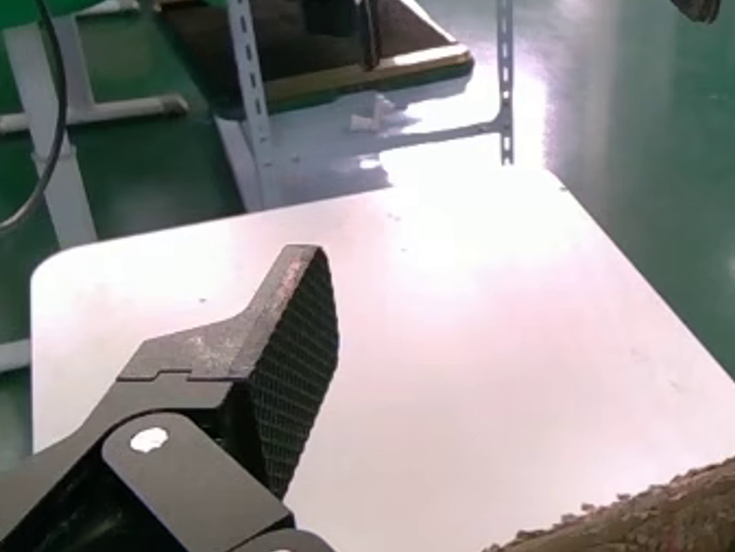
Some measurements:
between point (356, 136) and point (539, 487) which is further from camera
Point (356, 136) is deeper.

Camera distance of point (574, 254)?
Depth: 92.5 cm.

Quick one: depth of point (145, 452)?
Looks like 10.3 cm.

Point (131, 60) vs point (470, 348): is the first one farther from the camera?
yes

